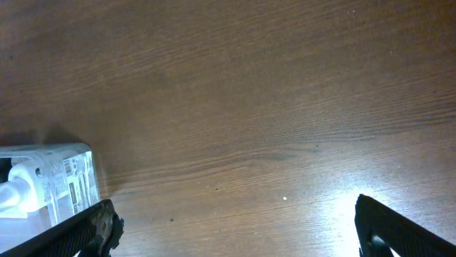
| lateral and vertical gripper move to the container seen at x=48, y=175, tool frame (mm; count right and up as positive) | -223, -103 |
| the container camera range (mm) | 286 |
